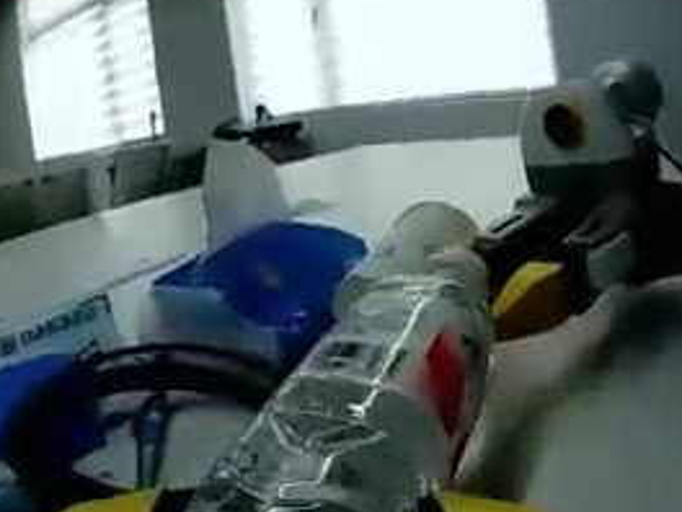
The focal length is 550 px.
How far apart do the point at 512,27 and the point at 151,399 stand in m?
2.360

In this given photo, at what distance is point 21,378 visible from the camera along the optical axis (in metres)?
0.250

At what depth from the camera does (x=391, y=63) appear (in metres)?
2.503

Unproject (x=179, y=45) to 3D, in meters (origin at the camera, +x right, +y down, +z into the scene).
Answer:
(-0.964, -1.264, 3.015)

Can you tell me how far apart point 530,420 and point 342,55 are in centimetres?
262.3

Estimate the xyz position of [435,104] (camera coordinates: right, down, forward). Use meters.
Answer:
(0.438, -0.691, 2.426)

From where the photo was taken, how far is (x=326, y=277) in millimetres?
332

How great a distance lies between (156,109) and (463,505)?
347.5cm

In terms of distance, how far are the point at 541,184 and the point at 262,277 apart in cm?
17.9

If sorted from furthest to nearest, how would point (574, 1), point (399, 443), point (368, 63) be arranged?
point (368, 63), point (574, 1), point (399, 443)

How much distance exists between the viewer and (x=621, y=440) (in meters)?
0.190

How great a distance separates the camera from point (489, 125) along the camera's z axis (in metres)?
2.327

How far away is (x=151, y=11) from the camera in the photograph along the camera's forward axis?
10.009 ft

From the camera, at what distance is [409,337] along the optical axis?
164 mm

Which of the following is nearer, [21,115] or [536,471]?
[536,471]

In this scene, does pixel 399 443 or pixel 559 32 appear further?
pixel 559 32

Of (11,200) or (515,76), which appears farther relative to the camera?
(515,76)

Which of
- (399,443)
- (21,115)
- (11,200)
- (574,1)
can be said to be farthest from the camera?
(21,115)

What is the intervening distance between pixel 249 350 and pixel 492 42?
2.321 metres

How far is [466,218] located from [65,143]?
4.146 m

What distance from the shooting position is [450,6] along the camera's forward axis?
2.287 m

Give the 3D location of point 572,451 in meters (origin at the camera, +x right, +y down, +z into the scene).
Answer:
(0.092, 0.077, 0.193)

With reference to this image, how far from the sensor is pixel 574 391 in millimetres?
234
